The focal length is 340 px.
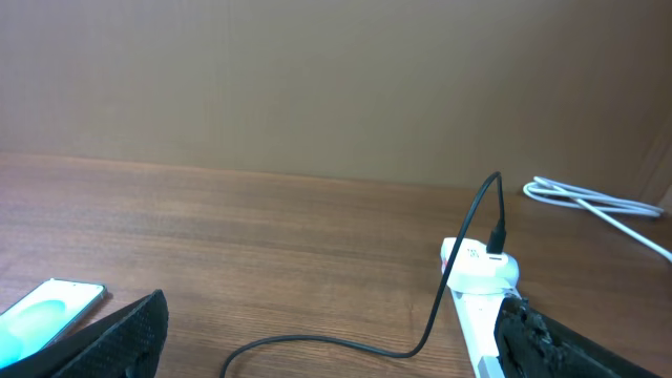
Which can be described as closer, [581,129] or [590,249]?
[590,249]

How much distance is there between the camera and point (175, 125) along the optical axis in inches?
24.44

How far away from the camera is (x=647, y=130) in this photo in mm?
562

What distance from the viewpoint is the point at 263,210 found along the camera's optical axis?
1.692ft

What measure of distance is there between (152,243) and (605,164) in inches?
28.89

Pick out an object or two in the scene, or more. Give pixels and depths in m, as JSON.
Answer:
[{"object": "socket", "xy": [478, 270], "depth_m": 0.329}]

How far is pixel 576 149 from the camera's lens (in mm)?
585

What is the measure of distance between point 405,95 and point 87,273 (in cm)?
50.4

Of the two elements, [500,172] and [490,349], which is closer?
[490,349]

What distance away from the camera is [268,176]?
630mm

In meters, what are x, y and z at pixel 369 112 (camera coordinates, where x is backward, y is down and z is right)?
(-0.585, -0.129, 0.062)

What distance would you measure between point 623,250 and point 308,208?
0.45 metres

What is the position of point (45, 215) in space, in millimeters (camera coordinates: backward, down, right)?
(-472, 39, -402)

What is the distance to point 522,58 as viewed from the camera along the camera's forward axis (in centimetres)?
52.8

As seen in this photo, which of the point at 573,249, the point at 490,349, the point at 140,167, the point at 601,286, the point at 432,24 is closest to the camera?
the point at 490,349

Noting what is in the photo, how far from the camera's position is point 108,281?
361 millimetres

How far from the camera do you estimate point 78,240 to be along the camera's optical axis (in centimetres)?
42.3

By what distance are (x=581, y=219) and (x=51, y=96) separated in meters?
0.94
